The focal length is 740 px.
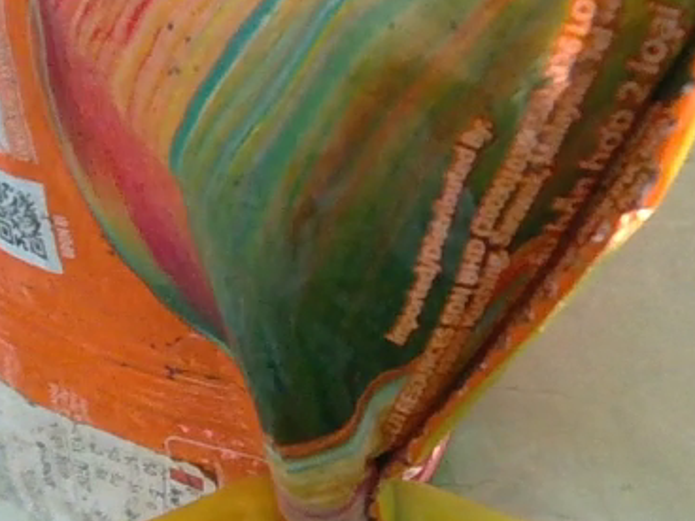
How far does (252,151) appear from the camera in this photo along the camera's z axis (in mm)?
62

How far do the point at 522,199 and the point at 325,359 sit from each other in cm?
2.1

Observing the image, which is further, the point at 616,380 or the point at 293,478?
the point at 616,380

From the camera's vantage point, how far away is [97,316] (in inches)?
3.56

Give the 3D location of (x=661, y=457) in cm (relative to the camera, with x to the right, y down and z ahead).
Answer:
(3.7, 2.3, 8.8)

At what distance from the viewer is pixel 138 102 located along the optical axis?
2.71 inches

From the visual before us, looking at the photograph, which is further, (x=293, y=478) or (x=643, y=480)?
(x=643, y=480)

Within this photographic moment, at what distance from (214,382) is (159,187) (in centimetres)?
2.6

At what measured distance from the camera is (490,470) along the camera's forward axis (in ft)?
0.339

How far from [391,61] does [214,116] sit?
17mm

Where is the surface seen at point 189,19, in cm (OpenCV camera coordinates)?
(-1.4, -2.2, 6.7)

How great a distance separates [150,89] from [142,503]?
0.200 ft

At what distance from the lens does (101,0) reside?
7.1cm

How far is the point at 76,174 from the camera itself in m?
0.081

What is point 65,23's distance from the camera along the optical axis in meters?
0.073

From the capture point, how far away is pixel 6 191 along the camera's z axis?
9.0 cm

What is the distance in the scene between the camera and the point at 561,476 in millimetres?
97

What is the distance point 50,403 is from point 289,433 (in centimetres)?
5.3

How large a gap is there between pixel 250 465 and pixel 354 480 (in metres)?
0.023

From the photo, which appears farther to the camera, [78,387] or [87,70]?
[78,387]

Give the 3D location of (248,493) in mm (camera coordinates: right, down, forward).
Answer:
(-11, 27, 85)
